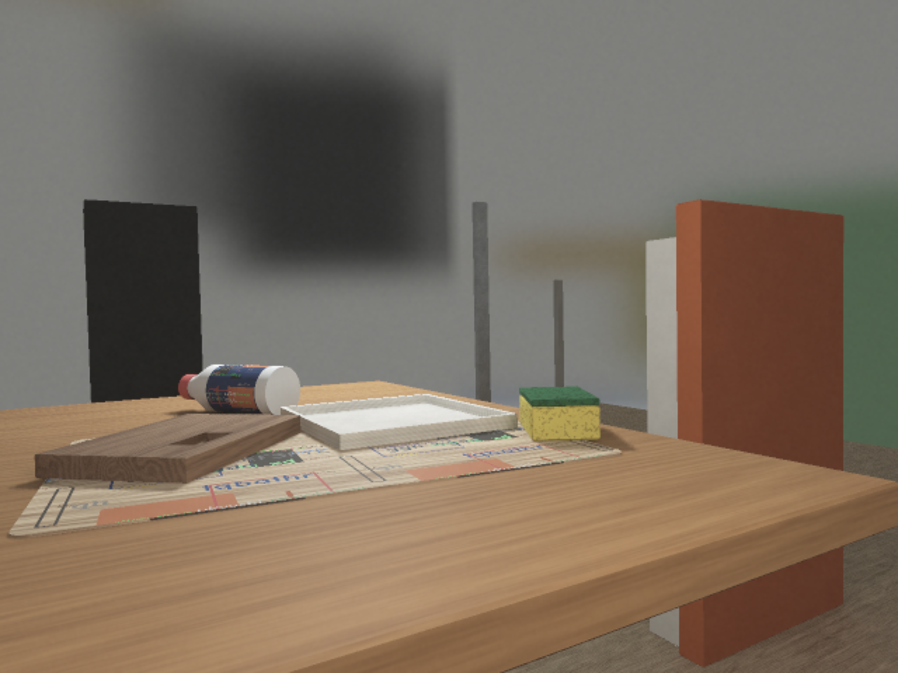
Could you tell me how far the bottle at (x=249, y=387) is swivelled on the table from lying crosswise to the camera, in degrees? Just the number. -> 28
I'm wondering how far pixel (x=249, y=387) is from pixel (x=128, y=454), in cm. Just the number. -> 25.0
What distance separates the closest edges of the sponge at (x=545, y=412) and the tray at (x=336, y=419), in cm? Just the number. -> 0.4
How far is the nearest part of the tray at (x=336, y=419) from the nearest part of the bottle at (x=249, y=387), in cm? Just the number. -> 1.3
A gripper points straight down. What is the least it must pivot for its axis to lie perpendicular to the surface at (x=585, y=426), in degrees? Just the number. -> 90
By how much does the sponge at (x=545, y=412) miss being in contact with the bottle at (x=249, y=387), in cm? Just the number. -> 25.6
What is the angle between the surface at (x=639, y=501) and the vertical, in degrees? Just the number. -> 90
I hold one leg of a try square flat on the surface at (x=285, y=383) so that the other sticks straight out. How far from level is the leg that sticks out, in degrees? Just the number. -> 0
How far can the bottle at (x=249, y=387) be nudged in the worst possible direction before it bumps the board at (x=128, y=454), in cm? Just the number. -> 6.8
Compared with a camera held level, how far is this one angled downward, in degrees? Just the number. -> 2
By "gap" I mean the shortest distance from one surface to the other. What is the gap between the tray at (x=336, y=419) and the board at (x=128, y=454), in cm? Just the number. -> 0.4
